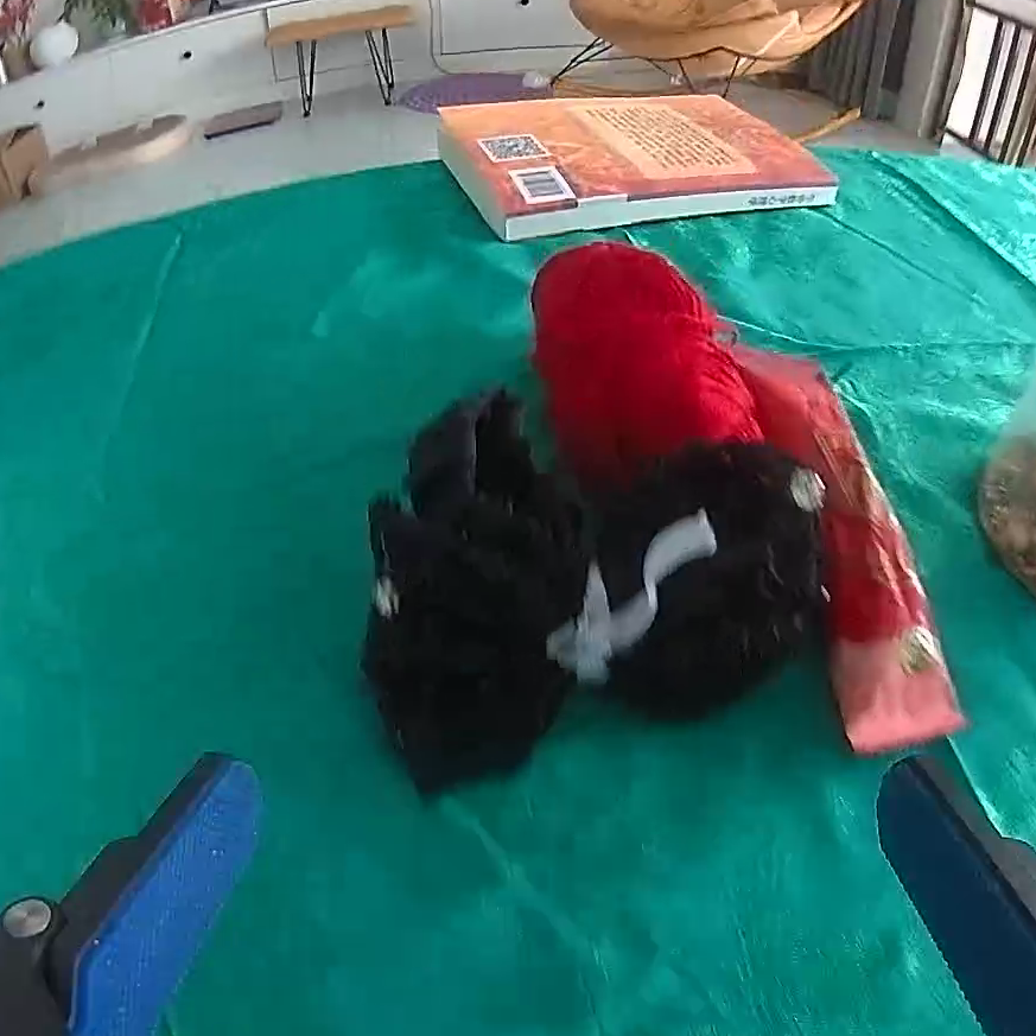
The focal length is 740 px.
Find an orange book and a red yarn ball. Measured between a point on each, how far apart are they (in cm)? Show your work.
Orange book: at (558, 164), depth ≈ 34.3 cm
Red yarn ball: at (637, 373), depth ≈ 19.0 cm
Offset across the image ≈ 15.3 cm
Depth offset = 34.3 - 19.0 = 15.3 cm
Total distance = sqrt(offset across the image^2 + depth offset^2) = sqrt(15.3^2 + 15.3^2) = 21.6 cm
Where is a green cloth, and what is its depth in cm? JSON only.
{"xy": [624, 1005], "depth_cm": 13.5}
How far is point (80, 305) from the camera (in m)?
0.305
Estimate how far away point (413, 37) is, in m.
2.021
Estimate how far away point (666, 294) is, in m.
0.202
